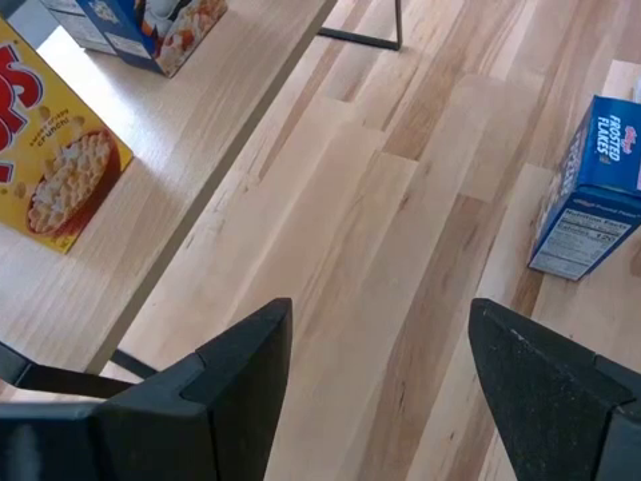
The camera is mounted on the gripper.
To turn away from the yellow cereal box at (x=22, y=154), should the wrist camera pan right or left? right
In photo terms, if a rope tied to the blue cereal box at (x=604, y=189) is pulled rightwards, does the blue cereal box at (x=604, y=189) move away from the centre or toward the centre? away from the centre
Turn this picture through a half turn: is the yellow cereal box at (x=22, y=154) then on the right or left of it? right
